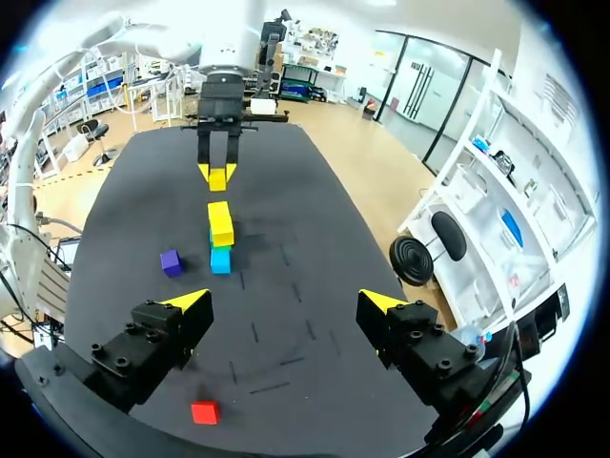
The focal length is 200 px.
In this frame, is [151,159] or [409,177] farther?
[409,177]

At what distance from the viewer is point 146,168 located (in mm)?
438

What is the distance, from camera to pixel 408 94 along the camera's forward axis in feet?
9.659

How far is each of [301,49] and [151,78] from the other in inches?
116.94

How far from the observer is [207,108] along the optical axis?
227mm

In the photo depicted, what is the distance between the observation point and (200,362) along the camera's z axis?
21.3 centimetres

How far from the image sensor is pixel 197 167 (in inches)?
18.74

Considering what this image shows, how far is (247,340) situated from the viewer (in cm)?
25.3

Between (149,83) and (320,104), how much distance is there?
127.61 inches

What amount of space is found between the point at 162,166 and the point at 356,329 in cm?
59.4

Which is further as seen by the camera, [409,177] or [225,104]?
[409,177]

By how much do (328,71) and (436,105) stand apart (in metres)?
2.346

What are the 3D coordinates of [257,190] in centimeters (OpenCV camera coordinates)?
(-8.0, -7.5, 46.2)

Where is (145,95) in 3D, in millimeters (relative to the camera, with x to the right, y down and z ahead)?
(-2430, -2094, 2157)

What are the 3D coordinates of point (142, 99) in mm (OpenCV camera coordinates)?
(-2835, -2325, 2473)

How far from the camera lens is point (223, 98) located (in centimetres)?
24.7

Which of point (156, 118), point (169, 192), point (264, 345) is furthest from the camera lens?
point (156, 118)

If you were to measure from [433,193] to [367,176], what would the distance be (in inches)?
36.62

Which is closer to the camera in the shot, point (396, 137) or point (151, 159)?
point (151, 159)

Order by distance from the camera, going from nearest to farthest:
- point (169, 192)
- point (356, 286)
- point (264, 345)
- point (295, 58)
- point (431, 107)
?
1. point (264, 345)
2. point (356, 286)
3. point (169, 192)
4. point (431, 107)
5. point (295, 58)

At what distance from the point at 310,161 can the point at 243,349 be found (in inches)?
20.41

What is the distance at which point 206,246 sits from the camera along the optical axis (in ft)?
1.114

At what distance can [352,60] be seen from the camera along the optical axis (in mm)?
3293
